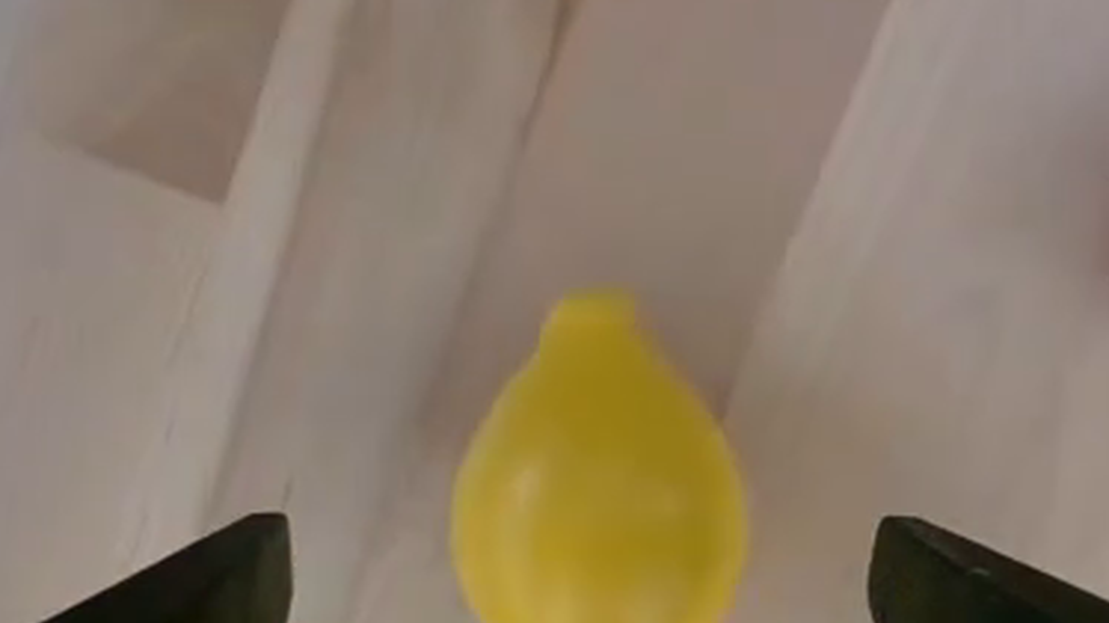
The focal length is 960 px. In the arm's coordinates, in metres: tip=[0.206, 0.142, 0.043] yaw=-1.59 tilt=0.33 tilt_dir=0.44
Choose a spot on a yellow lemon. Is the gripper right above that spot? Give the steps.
Yellow lemon: at (600, 526)
Spot straight below the gripper: (596, 535)
Offset right in the picture ≈ 0.000 m
Offset up in the picture ≈ 0.001 m
Picture right, in the arm's axes = (cos(yaw), sin(yaw)) = (cos(-1.59), sin(-1.59)) = (-0.019, -1.000)
Picture up, in the arm's axes = (-sin(yaw), cos(yaw)) = (1.000, -0.019)
Move = offset right * picture right + offset up * picture up = 0.000 * (-0.019, -1.000) + 0.001 * (1.000, -0.019) = (0.001, 0.000) m
Target = tip + move = (0.206, 0.142) + (0.001, 0.000) = (0.207, 0.142) m
Distance to move = sqrt(0.001^2 + 0.000^2) = 0.001 m
Lined up (within 0.02 m)? 0.001 < 0.02, so yes
